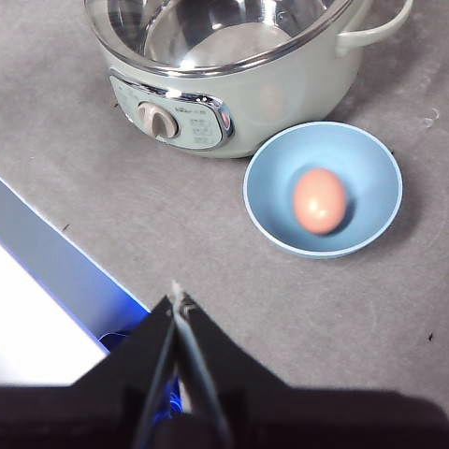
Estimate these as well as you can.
To separate the brown egg at x=318, y=195 from the lid by inserting the gripper between them, on which side of the lid does it enter in the image, right or left?
Answer: Right.
If the picture were rotated 90 degrees to the right, would the brown egg at x=318, y=195 sit above or below the lid?
Answer: Below.
